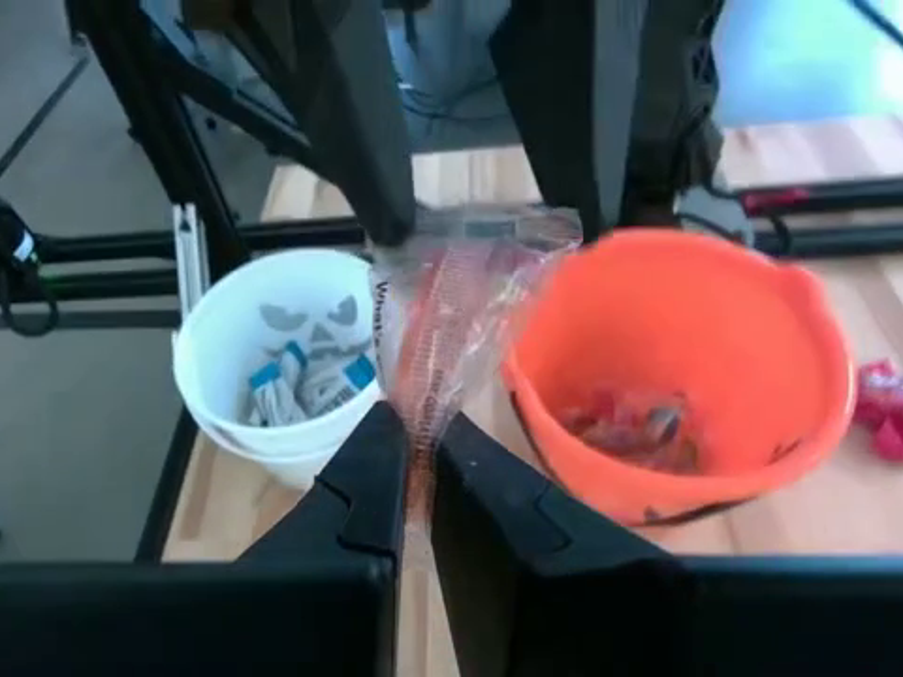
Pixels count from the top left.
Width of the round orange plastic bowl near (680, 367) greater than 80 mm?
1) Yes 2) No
1
